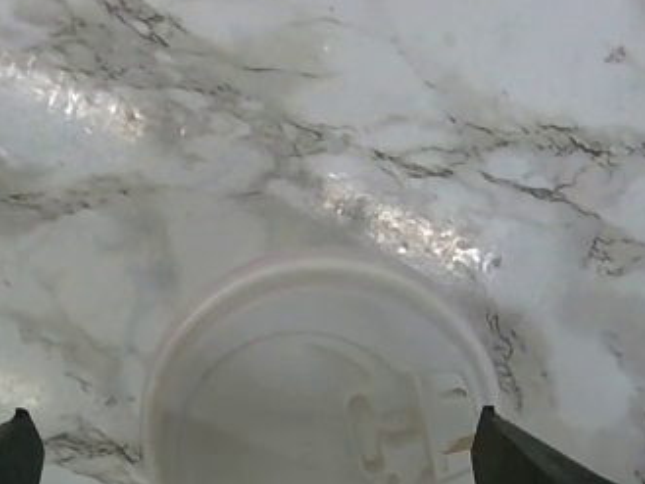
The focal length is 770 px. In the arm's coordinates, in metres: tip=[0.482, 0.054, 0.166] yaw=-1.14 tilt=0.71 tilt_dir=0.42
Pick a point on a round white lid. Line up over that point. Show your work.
Round white lid: at (310, 430)
Going straight down, the gripper lands at: (258, 396)
Offset right in the image ≈ 0.012 m
Offset up in the image ≈ -0.009 m
Image right, in the arm's axes = (cos(yaw), sin(yaw)) = (cos(-1.14), sin(-1.14)) = (0.418, -0.909)
Image up, in the arm's axes = (-sin(yaw), cos(yaw)) = (0.909, 0.418)
Move = offset right × image right + offset up × image up = 0.012 × (0.418, -0.909) + (-0.009) × (0.909, 0.418) = (-0.003, -0.015) m
Target = tip + move = (0.482, 0.054) + (-0.003, -0.015) = (0.479, 0.039) m
Length of the move = √((-0.003)² + (-0.015)²) = 0.015 m
Lined up to begin with (within 0.02 m)? 0.015 < 0.02, so yes
